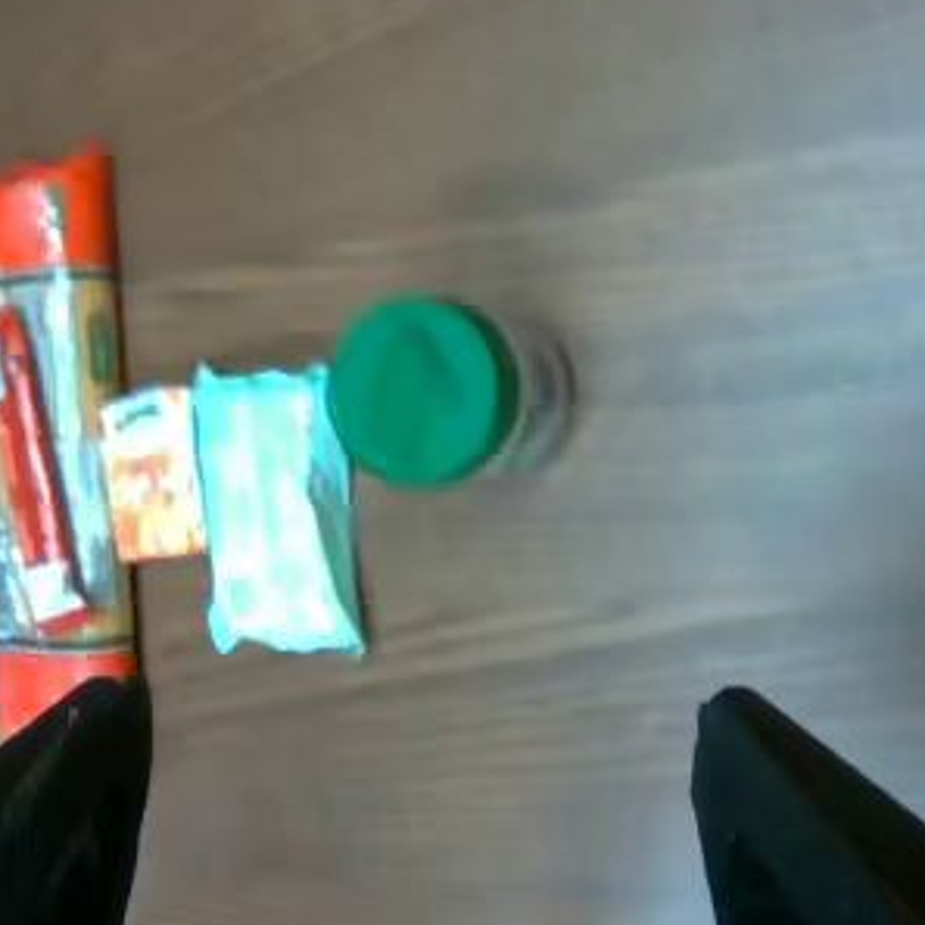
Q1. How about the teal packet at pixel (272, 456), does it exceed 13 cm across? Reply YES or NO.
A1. NO

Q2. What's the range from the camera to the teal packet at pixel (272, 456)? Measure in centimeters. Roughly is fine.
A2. About 44 cm from the camera.

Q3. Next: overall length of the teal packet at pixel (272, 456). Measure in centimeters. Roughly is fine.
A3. Estimated 12 cm.

